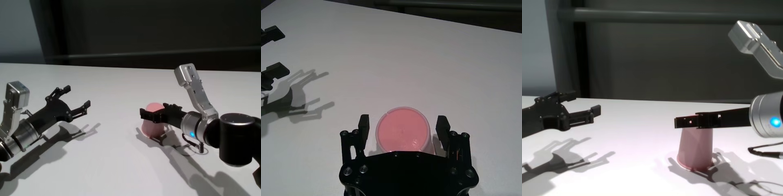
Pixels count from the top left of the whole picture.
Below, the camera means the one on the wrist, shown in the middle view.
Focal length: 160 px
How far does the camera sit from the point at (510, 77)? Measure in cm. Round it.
Roughly 26 cm from the viewpoint.
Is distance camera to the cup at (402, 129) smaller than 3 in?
no
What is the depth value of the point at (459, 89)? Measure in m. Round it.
0.26 m.
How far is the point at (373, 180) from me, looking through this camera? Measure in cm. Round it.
Somewhere near 10 cm.
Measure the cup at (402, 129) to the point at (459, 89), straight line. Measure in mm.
Just about 154 mm.
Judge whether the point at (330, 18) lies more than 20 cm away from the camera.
yes
